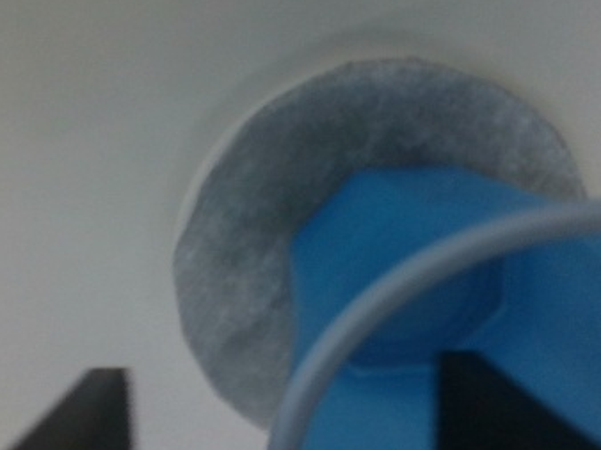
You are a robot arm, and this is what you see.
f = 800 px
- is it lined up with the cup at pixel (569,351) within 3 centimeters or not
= no
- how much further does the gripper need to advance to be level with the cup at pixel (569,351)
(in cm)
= 5.4
